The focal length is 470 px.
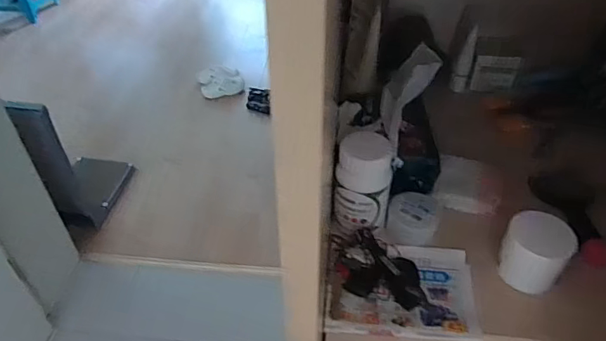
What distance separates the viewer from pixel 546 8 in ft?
2.75

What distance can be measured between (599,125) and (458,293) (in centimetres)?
33.6

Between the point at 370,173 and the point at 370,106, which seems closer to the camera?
the point at 370,173

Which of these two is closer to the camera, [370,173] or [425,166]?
[370,173]

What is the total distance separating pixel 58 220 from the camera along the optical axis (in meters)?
1.72

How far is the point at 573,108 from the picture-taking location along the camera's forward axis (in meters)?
0.66

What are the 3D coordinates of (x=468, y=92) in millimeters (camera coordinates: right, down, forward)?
(254, -120, 727)

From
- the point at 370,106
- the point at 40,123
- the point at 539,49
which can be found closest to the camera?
the point at 370,106

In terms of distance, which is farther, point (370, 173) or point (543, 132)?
point (543, 132)

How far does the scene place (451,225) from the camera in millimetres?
528

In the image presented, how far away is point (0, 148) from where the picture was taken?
1409 mm

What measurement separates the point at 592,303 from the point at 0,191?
61.29 inches

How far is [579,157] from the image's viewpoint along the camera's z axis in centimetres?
60.1

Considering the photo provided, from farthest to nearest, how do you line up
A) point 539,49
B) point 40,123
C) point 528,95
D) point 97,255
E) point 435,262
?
point 97,255 → point 40,123 → point 539,49 → point 528,95 → point 435,262

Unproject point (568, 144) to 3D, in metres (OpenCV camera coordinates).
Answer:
(0.348, -0.035, 0.619)

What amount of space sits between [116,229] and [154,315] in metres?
0.62

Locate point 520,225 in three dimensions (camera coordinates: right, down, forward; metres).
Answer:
(0.211, 0.053, 0.459)

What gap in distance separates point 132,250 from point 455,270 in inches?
76.45

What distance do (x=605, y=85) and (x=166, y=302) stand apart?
140.8 cm

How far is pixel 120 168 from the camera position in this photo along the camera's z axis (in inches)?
80.70

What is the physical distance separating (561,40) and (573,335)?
565 millimetres

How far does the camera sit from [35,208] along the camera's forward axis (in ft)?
5.27

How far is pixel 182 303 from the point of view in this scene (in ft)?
5.30
